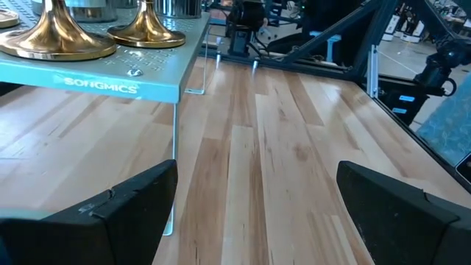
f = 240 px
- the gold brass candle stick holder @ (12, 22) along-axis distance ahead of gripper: 0.109 m
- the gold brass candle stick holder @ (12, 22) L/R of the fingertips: left
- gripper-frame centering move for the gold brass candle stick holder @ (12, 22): 0.188 m to the left and 0.075 m up
